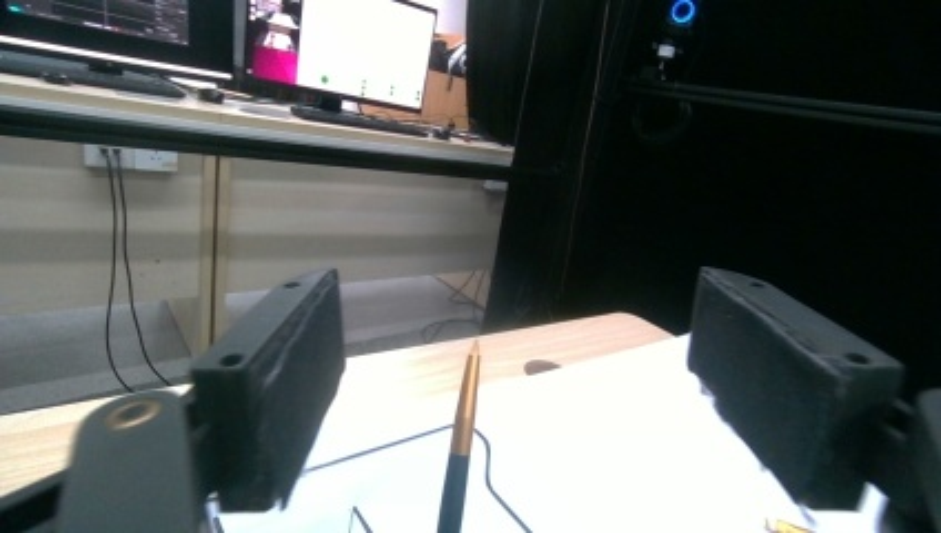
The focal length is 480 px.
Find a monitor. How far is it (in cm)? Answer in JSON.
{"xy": [338, 49], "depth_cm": 160.2}
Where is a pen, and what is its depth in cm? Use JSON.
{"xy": [462, 436], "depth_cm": 17.2}
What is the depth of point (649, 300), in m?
1.474
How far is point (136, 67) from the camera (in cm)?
134.8
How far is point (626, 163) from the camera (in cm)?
153.2
